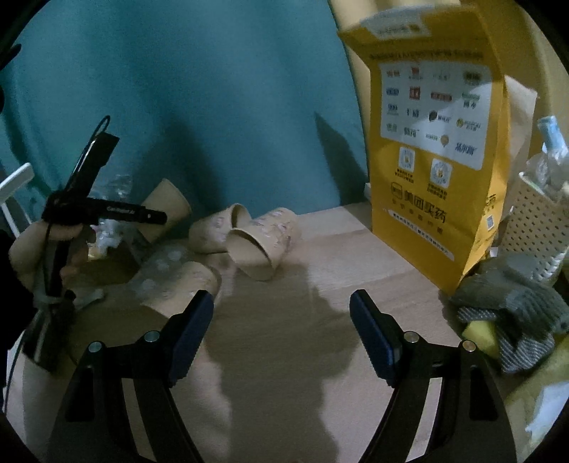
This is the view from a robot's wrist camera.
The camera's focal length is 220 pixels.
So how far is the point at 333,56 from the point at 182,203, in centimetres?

Straight line: 31.2cm.

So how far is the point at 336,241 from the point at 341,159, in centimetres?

Straight line: 14.0cm.

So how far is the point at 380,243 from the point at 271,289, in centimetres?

Straight line: 15.6cm.

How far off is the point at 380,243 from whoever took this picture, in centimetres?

Around 27.5cm.

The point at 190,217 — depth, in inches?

15.4in from the camera.

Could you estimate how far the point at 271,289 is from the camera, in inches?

About 10.2in.

